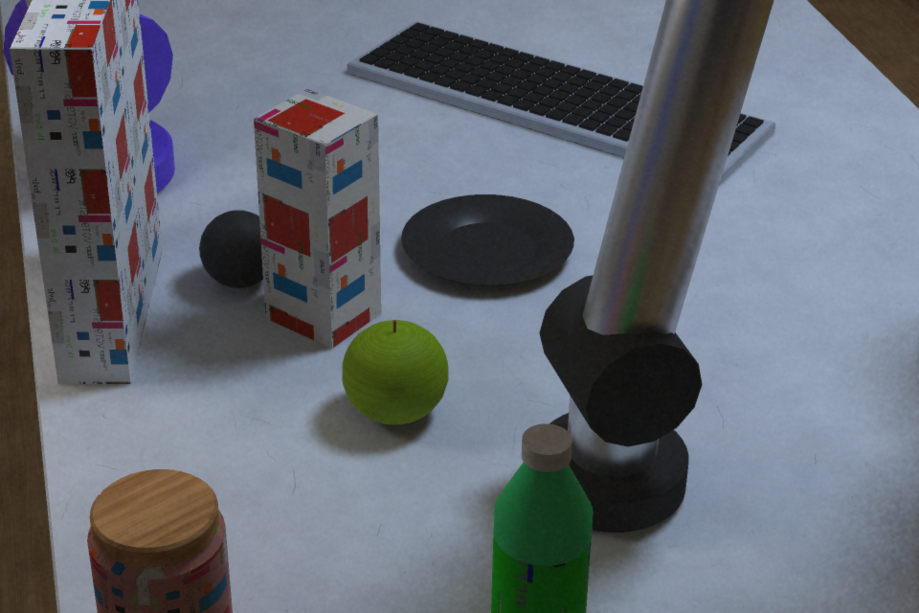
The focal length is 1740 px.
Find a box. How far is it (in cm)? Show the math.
Location: (319, 215)
Edge pixels: (314, 91), (323, 343)
Apparent span = √((323 − 314)² + (343 − 91)²) = 252 px
Physical span ≈ 20.6 cm
Distance = focal length × physical span / apparent span = 1740 × 20.6 / 252 = 142.2 cm
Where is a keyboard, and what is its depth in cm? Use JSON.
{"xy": [525, 89], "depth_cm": 179.0}
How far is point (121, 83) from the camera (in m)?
1.341
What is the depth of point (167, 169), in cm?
163.6
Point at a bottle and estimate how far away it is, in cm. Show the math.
Location: (542, 531)
Edge pixels: (494, 517), (592, 520)
Apparent span = √((592 − 494)² + (520 − 517)²) = 98 px
Physical span ≈ 5.9 cm
Distance = focal length × physical span / apparent span = 1740 × 5.9 / 98 = 104.8 cm
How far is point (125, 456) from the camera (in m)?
1.311
